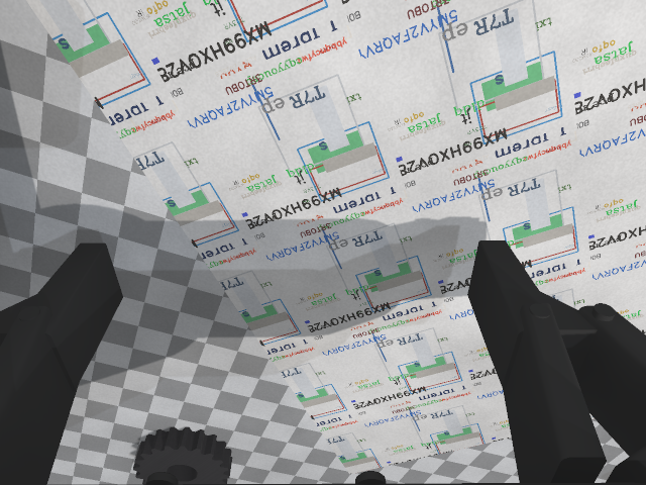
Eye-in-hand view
Moving straight along its axis, the tool tip reaches the level of the sheet of paper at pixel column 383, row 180 after 0.016 m.
Measured against the claw, the gear lies left.
The left/right gap between the gripper fingers and the sheet of paper measures 0.027 m to the right.
Right now, the spot at pixel column 187, row 187 is 0.041 m from the gripper tips.
For the fingers to line up with the spot at pixel column 52, row 153, the hand should shift 0.070 m to the left.
Measured left/right from the fingertips, the spot at pixel column 458, row 439 sits 0.072 m to the right.
